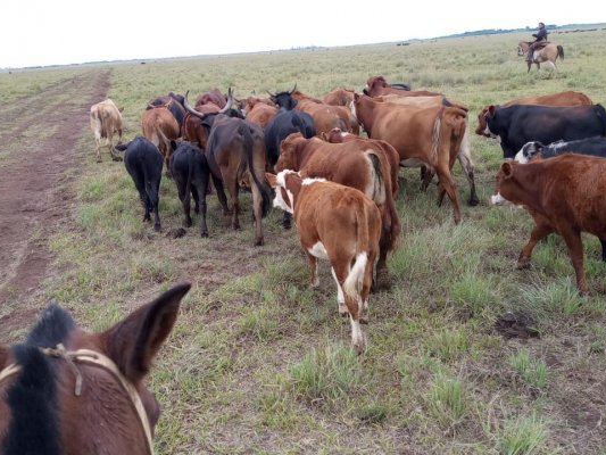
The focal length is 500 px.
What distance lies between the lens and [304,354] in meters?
4.32

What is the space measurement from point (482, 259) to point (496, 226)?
3.93ft

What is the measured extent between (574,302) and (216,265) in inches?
157

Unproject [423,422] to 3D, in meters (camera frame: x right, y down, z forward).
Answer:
(0.83, 1.34, 3.43)

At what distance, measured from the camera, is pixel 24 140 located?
17107 mm

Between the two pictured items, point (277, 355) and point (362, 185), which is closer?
point (277, 355)

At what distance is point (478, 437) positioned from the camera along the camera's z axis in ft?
10.9

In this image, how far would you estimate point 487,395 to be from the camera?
12.1 feet

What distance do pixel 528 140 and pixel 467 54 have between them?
38.4 metres

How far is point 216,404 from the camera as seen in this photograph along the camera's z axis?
3.72m

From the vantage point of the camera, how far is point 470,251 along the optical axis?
5846mm

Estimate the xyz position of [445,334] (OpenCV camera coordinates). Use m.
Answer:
(1.23, 0.93, 4.31)

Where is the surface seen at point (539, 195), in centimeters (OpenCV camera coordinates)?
(253, -35, 535)

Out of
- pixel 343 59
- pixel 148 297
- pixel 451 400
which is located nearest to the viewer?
pixel 451 400

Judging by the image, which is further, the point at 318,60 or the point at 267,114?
the point at 318,60

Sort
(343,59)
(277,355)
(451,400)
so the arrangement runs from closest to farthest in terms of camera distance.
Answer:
(451,400), (277,355), (343,59)

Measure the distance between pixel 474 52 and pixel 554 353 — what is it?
44332 millimetres

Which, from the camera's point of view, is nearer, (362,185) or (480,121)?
(362,185)

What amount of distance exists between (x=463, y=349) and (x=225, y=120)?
18.4 ft

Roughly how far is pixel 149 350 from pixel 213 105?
11.4 meters

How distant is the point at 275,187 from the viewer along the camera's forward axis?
602 centimetres

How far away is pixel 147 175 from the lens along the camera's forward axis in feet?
25.1

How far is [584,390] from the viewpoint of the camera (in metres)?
3.70
